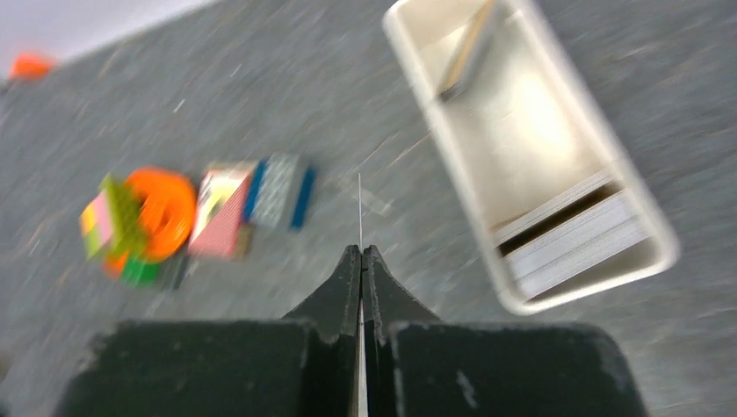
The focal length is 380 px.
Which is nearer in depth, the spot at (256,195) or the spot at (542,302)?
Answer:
The spot at (542,302).
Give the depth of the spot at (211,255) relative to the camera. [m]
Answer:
0.425 m.
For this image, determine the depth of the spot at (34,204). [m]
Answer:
0.590 m.
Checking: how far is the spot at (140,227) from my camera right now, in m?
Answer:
0.427 m.
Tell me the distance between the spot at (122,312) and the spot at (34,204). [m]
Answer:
0.291 m.
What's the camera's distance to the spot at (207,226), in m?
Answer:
0.410 m.
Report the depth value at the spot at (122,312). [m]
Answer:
0.461 m.
